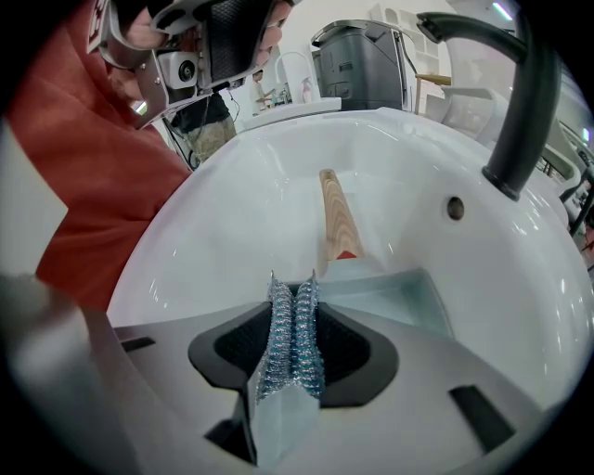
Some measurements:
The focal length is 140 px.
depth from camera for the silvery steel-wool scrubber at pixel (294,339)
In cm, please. Approximately 8.0cm
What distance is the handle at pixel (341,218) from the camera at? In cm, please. Approximately 15.9cm
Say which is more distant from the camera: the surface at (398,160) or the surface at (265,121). The surface at (265,121)
